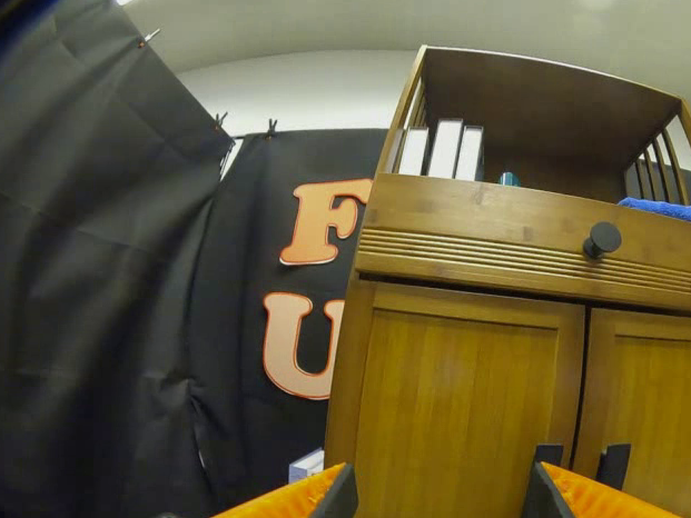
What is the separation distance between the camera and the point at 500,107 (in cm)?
73.0

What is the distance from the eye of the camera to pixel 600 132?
0.667 m

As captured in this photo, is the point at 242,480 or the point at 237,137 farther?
the point at 237,137

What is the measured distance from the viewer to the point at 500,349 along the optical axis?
0.341 metres

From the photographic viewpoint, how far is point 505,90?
67.9 cm

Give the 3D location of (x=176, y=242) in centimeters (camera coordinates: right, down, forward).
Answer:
(-52.4, -6.7, 101.0)

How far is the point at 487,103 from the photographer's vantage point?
0.731 m

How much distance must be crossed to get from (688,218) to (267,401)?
109.6 cm

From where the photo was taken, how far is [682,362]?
268 mm

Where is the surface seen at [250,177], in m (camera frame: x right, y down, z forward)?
(-0.350, -0.329, 1.226)

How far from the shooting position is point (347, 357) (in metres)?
0.374

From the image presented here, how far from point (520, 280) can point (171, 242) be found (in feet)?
3.179

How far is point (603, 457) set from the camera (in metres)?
0.260

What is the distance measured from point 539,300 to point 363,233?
222 mm

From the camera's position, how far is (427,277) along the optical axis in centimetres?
38.1

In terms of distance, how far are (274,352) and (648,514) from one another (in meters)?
0.985

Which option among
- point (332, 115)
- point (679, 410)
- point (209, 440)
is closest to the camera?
point (679, 410)

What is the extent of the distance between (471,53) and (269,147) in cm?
84.6

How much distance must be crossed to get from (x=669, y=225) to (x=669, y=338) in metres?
0.178

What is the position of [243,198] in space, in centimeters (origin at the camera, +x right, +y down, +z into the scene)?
(-36.1, -23.7, 118.8)

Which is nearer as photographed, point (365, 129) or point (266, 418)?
point (266, 418)

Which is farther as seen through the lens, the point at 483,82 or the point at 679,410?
the point at 483,82

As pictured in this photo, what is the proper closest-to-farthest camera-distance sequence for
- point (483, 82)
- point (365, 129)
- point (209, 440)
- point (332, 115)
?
point (483, 82) → point (209, 440) → point (365, 129) → point (332, 115)
